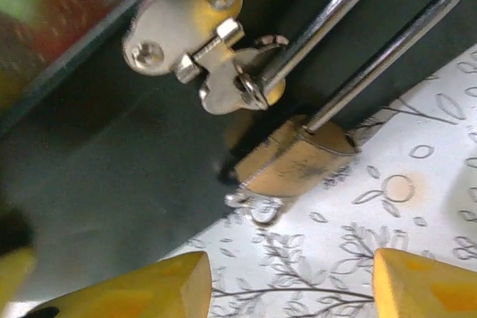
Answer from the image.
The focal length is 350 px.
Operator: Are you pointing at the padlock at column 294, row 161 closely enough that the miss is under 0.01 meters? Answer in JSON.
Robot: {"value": false}
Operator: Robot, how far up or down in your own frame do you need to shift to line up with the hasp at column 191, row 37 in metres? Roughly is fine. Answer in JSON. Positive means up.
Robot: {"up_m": 0.06}
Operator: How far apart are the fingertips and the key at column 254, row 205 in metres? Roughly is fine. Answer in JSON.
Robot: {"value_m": 0.04}
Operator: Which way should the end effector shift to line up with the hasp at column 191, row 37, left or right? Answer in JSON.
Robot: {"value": "left"}
